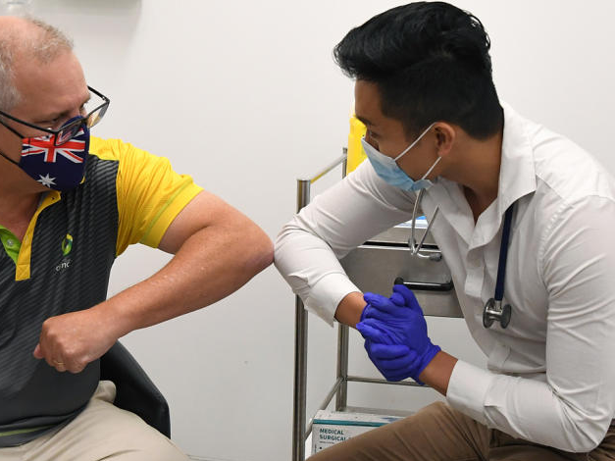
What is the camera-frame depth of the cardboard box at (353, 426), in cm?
196.6
